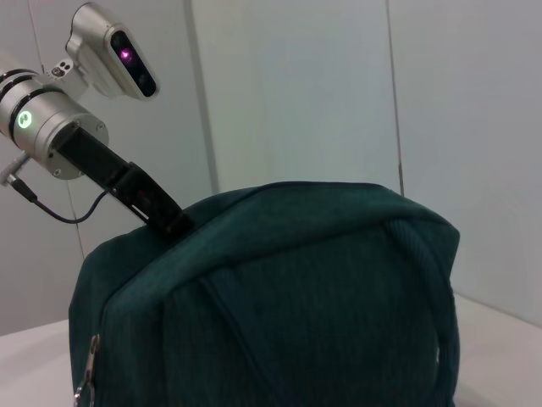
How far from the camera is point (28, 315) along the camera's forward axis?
1.323 metres

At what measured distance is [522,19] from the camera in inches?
15.92

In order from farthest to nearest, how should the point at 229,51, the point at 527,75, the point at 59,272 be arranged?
the point at 59,272
the point at 229,51
the point at 527,75

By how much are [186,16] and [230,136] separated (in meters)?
0.348

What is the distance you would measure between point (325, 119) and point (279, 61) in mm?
159

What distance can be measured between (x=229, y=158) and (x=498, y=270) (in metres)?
0.759

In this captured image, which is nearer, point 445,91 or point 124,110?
point 445,91

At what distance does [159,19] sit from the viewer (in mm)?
1241

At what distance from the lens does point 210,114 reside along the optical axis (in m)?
1.209

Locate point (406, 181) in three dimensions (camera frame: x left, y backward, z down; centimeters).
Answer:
(-14.4, -57.1, -2.7)

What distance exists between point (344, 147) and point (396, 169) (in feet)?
0.369

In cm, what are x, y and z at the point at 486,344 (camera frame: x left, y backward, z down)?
(-18.5, -45.7, 12.3)

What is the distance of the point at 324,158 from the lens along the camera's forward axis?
2.422ft

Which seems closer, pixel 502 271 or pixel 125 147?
pixel 502 271

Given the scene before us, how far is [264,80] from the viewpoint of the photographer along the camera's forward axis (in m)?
0.879

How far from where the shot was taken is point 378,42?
1.844 ft

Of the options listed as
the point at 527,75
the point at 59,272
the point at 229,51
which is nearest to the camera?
the point at 527,75

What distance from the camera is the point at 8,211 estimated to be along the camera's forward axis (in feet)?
4.110

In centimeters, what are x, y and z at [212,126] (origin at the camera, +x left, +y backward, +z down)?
(15.1, -121.8, -18.6)

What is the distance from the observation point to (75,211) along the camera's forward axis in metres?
1.295

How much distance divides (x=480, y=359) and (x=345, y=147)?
0.325 m

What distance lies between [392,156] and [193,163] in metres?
0.834

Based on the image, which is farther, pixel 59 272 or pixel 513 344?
pixel 59 272
